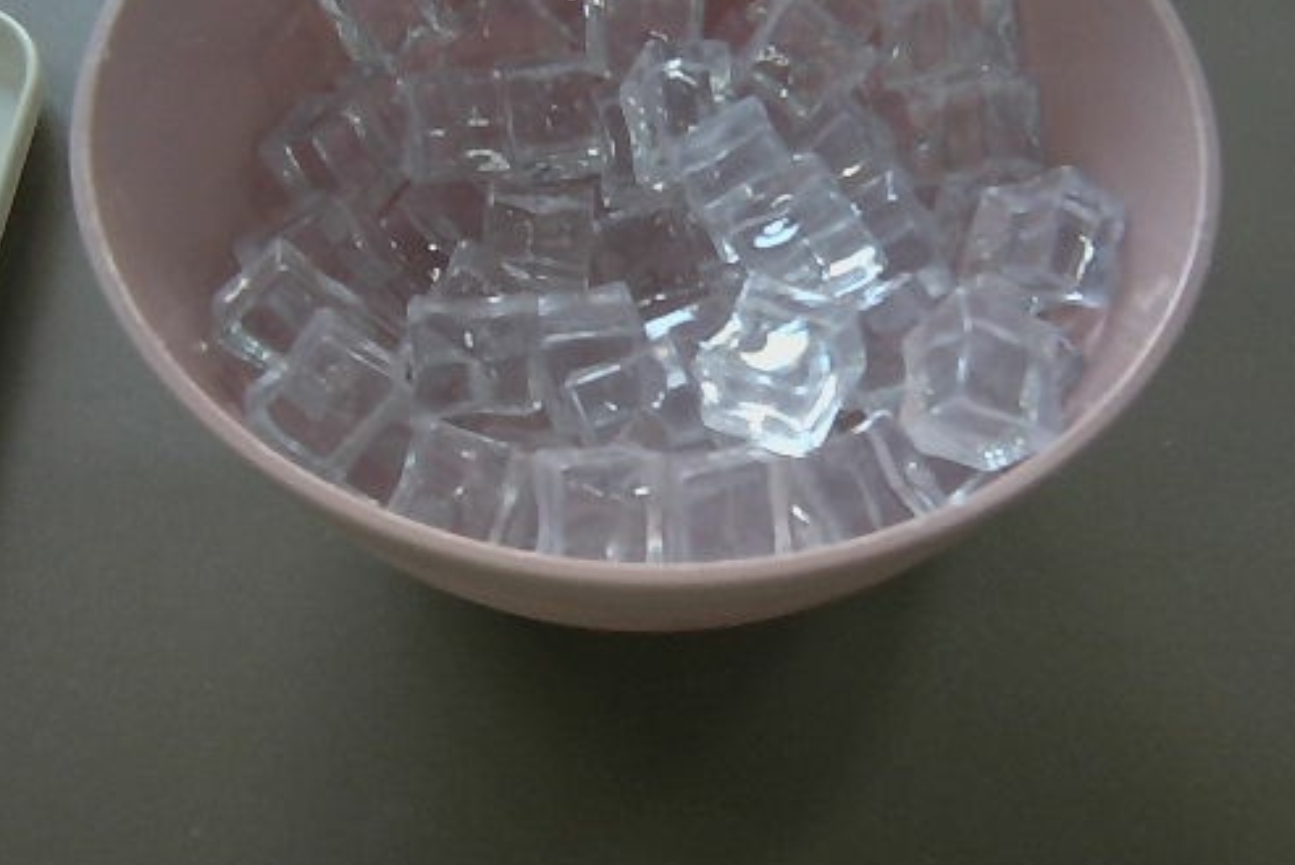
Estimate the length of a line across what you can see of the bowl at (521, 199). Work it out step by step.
Real span ~ 17.5 cm
Edges: (77, 199), (1217, 199)
Apparent span = 1217 - 77 = 1140 px
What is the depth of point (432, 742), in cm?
23.6
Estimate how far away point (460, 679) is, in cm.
24.2
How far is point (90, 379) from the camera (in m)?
0.280
